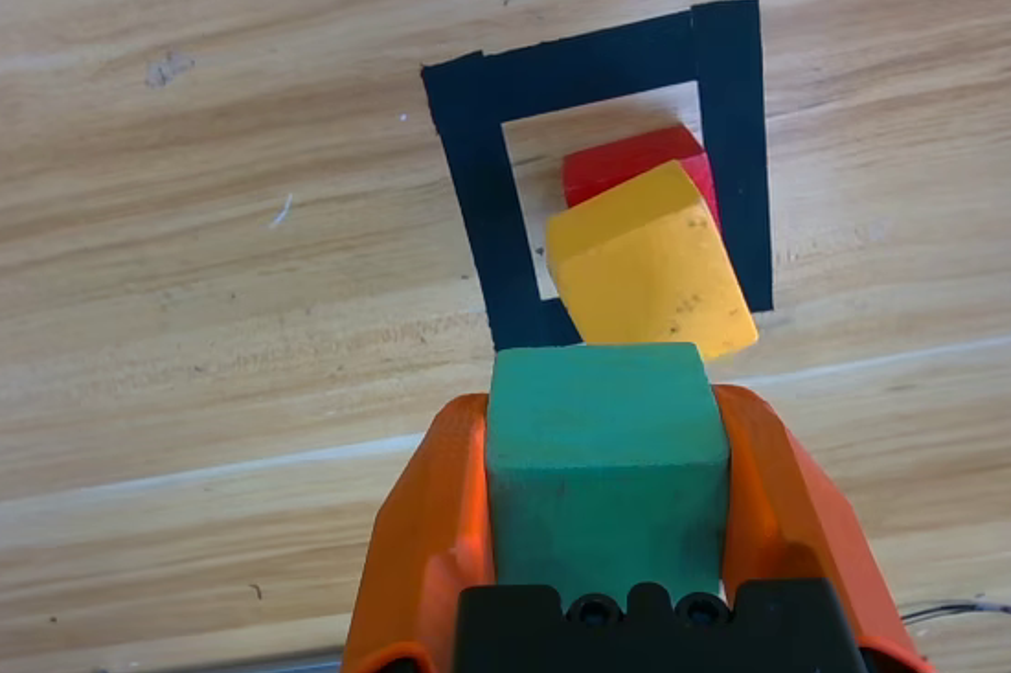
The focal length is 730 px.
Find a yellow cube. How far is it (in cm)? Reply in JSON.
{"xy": [649, 284], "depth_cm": 17.0}
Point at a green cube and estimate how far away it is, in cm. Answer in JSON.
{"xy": [607, 462], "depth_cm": 12.0}
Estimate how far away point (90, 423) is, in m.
0.285
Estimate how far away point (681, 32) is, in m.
0.214
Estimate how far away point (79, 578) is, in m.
0.326
